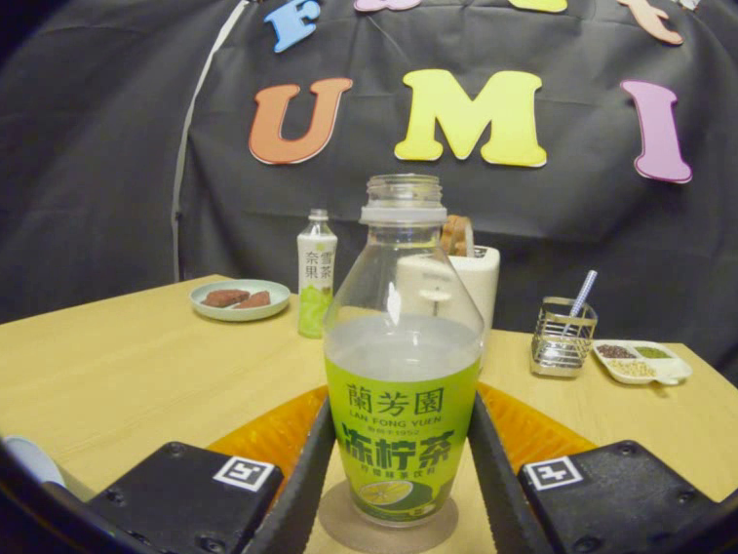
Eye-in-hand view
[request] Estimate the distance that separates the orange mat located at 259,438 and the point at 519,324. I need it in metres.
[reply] 0.634 metres
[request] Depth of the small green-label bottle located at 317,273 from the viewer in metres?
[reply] 0.447 metres
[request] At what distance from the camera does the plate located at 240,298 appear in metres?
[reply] 0.584 metres
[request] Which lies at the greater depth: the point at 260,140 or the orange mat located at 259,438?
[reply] the point at 260,140
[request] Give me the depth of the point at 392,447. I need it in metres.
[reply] 0.099 metres
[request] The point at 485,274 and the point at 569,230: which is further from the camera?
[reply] the point at 569,230
